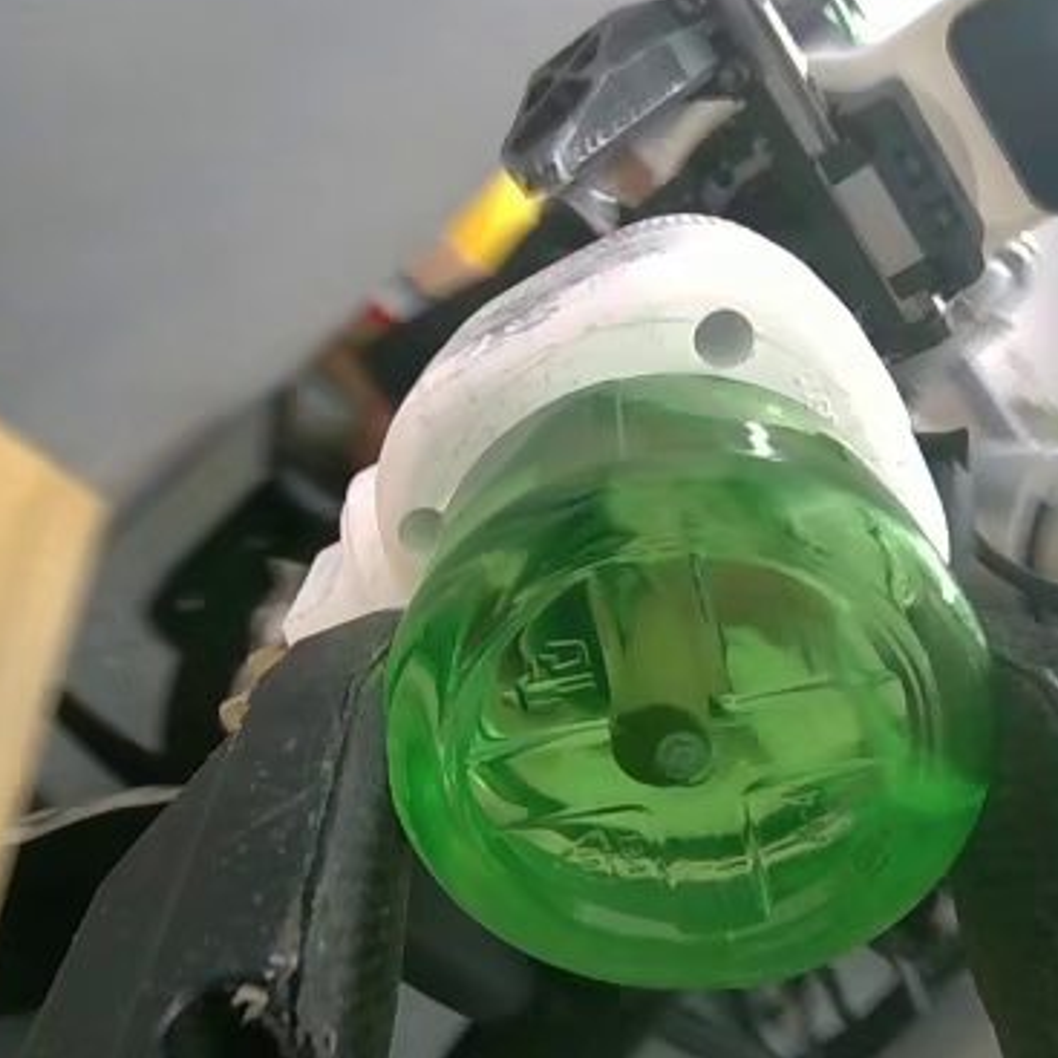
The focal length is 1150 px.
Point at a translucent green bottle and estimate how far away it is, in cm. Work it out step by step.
Pixel: (693, 713)
Opposite edges: (390, 681), (984, 681)
Size in the image = 984 - 390 = 594 px
True size ≈ 4.0 cm
Depth = focal length · true size / size in the image = 1150 · 4.0 / 594 = 7.7 cm
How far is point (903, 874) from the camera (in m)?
0.081
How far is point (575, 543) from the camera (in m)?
0.077
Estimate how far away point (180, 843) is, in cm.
6.7
